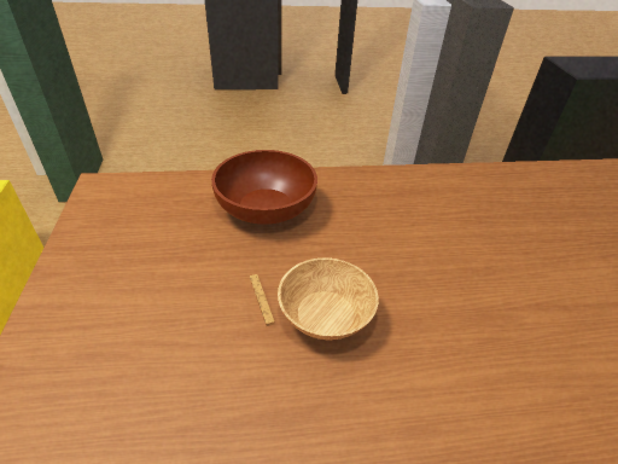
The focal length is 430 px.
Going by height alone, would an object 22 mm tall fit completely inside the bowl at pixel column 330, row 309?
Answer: yep
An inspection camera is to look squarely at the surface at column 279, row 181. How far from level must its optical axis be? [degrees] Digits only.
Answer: 54
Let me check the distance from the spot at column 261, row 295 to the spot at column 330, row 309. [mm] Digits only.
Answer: 87
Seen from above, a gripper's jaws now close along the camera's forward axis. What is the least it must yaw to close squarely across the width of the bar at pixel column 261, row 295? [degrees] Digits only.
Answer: 70
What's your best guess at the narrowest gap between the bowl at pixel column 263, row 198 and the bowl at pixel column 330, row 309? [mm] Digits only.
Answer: 89
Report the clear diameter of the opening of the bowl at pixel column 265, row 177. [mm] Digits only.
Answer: 145
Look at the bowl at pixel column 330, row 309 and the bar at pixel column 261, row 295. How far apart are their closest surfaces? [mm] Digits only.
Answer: 21
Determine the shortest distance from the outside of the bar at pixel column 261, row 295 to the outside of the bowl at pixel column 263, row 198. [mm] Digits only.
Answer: 77
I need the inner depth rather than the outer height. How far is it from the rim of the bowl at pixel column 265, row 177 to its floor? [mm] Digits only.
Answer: 50
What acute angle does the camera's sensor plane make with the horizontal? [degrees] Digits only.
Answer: 48
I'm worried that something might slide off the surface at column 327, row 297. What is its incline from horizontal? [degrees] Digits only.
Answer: 2
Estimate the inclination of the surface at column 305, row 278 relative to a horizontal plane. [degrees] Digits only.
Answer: 58
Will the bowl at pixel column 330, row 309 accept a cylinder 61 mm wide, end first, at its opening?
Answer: yep
